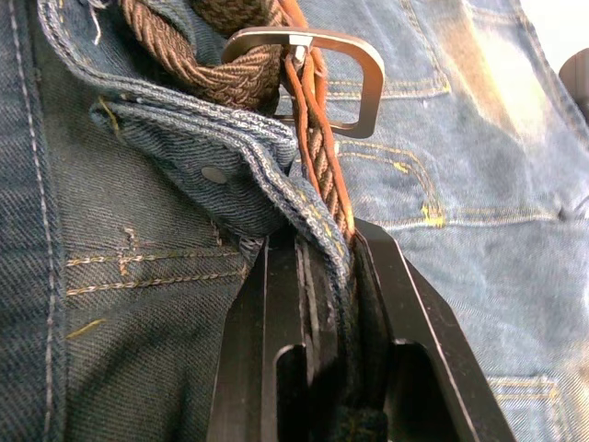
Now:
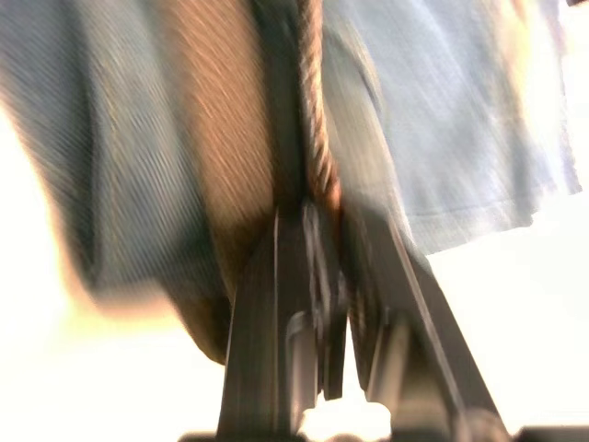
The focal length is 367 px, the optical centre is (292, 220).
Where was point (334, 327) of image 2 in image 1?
moved
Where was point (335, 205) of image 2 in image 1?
moved
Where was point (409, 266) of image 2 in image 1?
moved
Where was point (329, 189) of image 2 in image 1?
moved
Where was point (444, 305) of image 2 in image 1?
on the gripper
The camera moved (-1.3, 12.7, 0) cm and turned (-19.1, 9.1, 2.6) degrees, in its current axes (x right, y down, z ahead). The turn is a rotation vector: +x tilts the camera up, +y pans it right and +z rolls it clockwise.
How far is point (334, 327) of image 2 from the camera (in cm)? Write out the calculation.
In image 1: it moved, so can't triangulate
Depth ≈ 6.8 cm
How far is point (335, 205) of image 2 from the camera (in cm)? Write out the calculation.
In image 1: it moved, so can't triangulate
Depth ≈ 8.2 cm
